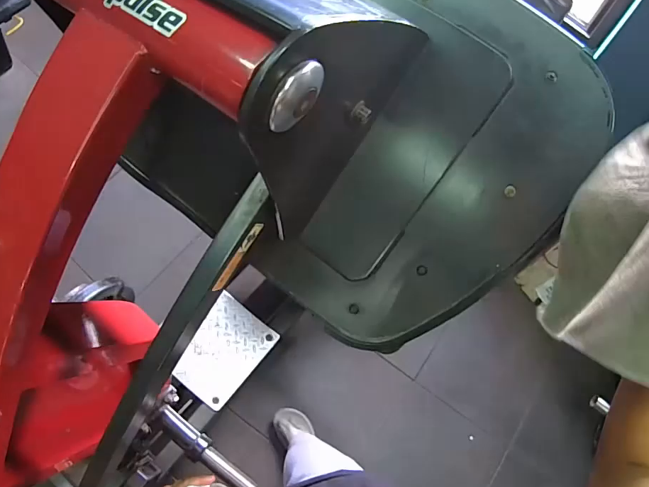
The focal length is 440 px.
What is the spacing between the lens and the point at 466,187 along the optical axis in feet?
1.630

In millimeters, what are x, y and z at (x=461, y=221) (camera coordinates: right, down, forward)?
(163, -27, 507)

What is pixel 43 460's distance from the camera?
0.576 m

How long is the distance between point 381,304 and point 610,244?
30.6cm

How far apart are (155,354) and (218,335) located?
0.823m

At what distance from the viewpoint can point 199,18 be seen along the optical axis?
25.9 cm

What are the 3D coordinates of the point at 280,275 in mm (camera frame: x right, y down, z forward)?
(-61, 45, 608)

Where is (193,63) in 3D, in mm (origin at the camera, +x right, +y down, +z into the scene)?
(-89, -122, 268)

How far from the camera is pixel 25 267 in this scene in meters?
0.308

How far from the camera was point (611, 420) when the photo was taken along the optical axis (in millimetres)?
307

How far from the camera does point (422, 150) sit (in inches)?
19.95

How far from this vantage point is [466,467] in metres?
1.479

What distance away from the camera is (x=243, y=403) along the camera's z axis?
1412 mm

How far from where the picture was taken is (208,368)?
1.213 m
